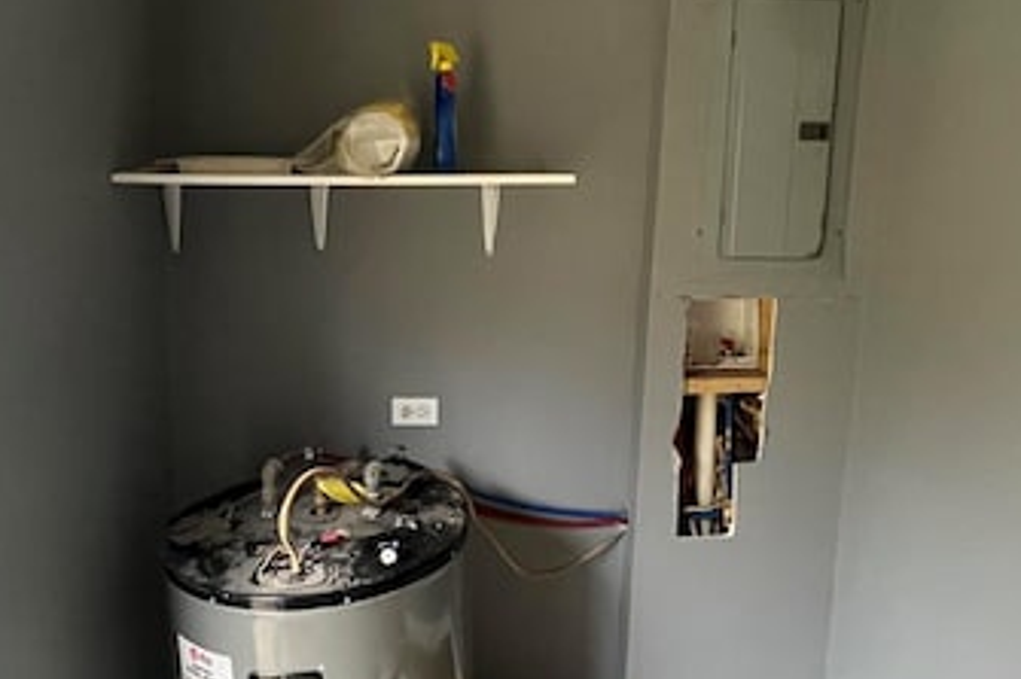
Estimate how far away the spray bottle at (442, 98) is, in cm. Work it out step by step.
Opposite edges: (443, 41), (443, 172)
Physical size ≈ 30.2 cm
Apparent size = 172 - 41 = 131 px
Focal length ≈ 890 px
Depth = focal length × physical size / apparent size = 890 × 30.2 / 131 = 205.2 cm
